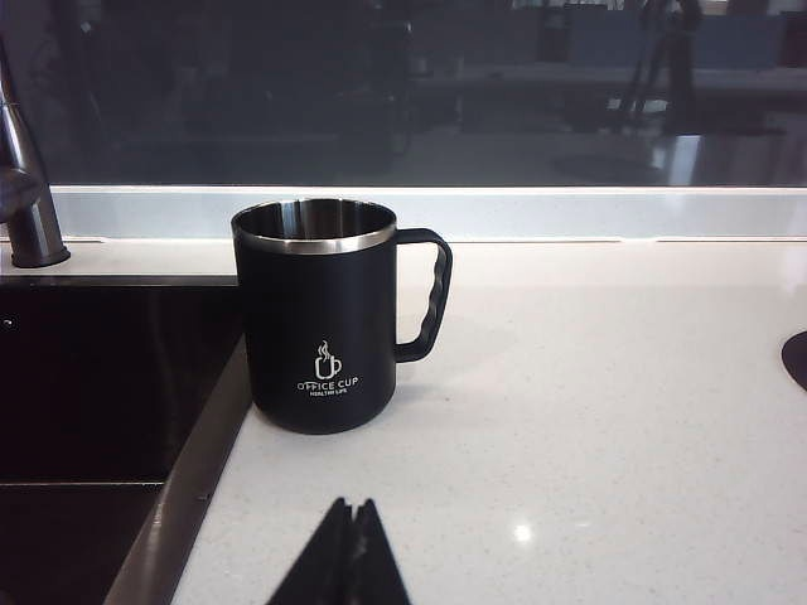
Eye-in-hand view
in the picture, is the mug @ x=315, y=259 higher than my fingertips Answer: Yes.
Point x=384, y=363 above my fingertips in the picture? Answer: Yes.
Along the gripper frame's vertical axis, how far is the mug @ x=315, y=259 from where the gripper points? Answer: Down 3.0 cm.
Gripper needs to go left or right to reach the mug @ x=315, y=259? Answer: Left.
